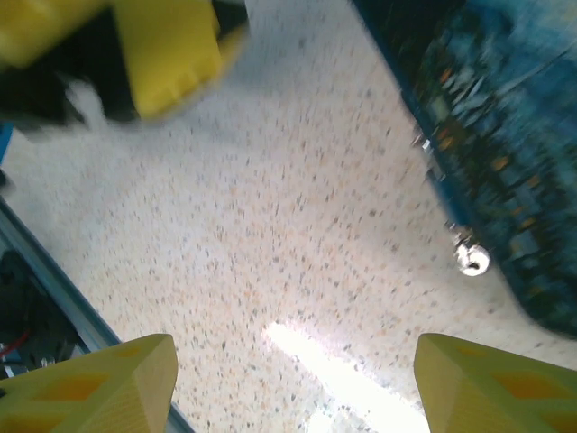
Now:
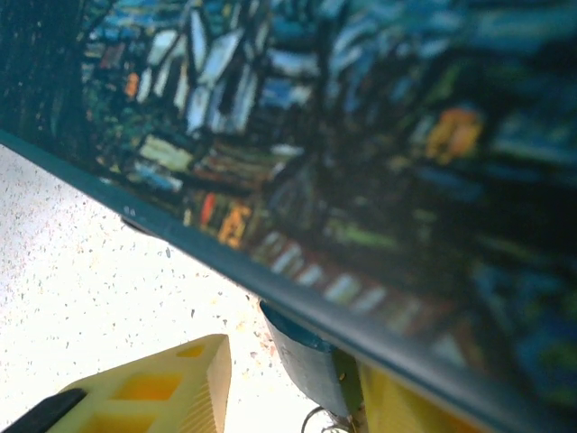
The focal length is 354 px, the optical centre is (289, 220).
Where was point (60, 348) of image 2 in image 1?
[239, 164]
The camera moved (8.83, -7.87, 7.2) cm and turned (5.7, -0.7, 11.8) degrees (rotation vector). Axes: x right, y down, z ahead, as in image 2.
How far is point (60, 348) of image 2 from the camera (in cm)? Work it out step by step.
Match in image 1: (239, 164)
Lens distortion: small
Corrected for the turn = (239, 164) rotated by (-5.7, 0.7, -11.8) degrees = (237, 210)
Shift in x = 237 - 60 = 177 px
Pixels from centre = 237 - 289 = -52 px
Depth = (focal length × move right - pixels from centre × move ahead) / shift = (354 × 8.83 - (-52) × 7.2) / 177 = (3125.82 - (-374.4)) / 177 = 3500.22 / 177 = 19.8 cm
